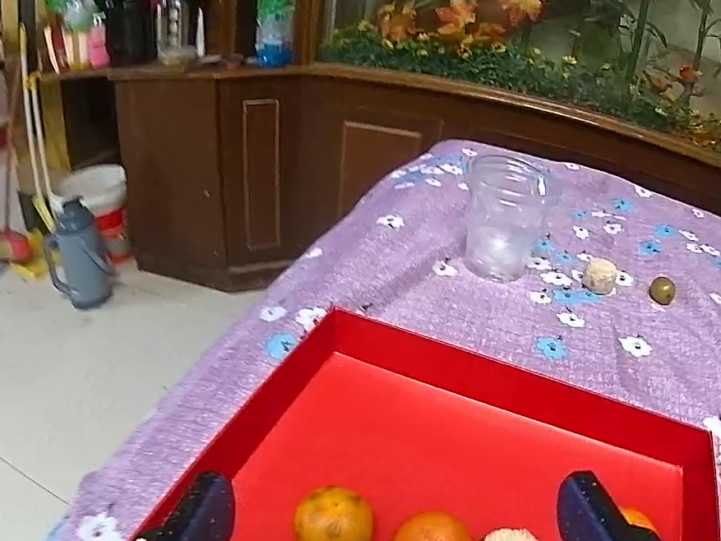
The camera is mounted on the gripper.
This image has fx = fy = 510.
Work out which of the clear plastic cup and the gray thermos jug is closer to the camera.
The clear plastic cup
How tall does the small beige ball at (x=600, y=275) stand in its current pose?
Approx. 1.7 cm
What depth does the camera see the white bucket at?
Approx. 148.8 cm
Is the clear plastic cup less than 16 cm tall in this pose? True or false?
True
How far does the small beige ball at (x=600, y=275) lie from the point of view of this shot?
Approx. 39.6 cm
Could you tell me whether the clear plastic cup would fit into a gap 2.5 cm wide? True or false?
False
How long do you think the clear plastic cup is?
Approx. 10.2 cm
